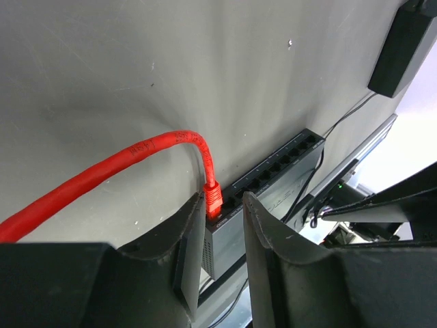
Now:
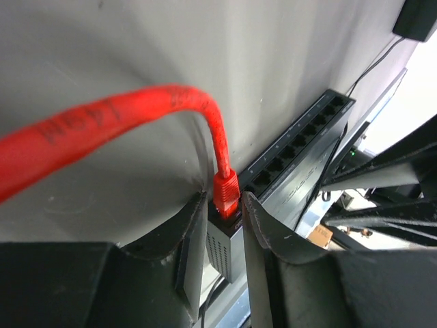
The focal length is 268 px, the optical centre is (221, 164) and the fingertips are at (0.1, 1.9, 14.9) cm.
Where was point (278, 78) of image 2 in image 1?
[259, 121]
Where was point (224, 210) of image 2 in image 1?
[209, 211]
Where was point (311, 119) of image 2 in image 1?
[288, 151]
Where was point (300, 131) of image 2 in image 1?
[277, 160]
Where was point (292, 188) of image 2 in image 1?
[269, 205]
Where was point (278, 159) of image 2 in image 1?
[256, 180]
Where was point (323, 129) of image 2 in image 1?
[295, 159]
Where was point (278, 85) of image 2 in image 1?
[258, 125]
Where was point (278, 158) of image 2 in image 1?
[257, 179]
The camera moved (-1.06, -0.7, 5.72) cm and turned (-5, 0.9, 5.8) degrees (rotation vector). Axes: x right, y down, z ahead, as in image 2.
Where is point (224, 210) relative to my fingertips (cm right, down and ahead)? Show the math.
Same point in image 1: (209, 211)
Lens distortion: small
Without the rotation = (209, 211) rotated by (5, -0.9, -5.8) degrees = (209, 188)
Shift in y = 188 - 210 = -22 px
Pixels from centre = 188 - 164 = 24 px
Depth = (focal length * move down - pixels from centre * move ahead) / shift = (268 * (-0.7) - 24 * 5.72) / (-22) = (-187.6 - 137.28) / (-22) = -324.88 / (-22) = 14.8 cm
Right of the camera = (x - centre x) * depth / focal length = (224 - 221) * 14.8 / 268 = 0.2 cm
Down from the camera = (y - centre y) * depth / focal length = (210 - 164) * 14.8 / 268 = 2.5 cm
Offset = (right, down, depth) - fingertips = (0.2, 2.5, 14.8) - (0.1, 1.9, 14.9) = (0.1, 0.6, -0.1) cm
Between the fingers? yes
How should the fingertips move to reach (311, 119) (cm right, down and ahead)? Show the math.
Same point in image 1: (288, 151)
Lens distortion: small
Without the rotation = (288, 151) rotated by (5, -0.9, -5.8) degrees = (281, 121)
Shift in x = 281 - 311 = -30 px
Pixels from centre = 281 - 221 = 60 px
Depth = (focal length * move right - pixels from centre * move ahead) / shift = (268 * (-1.06) - 60 * 5.72) / (-30) = (-284.08 - 343.2) / (-30) = -627.28 / (-30) = 20.9 cm
Right of the camera = (x - centre x) * depth / focal length = (311 - 221) * 20.9 / 268 = 7.0 cm
Down from the camera = (y - centre y) * depth / focal length = (119 - 164) * 20.9 / 268 = -3.5 cm
Offset = (right, down, depth) - fingertips = (7.0, -3.5, 20.9) - (0.1, 1.9, 14.9) = (6.9, -5.4, 6.0) cm
Between the fingers? no
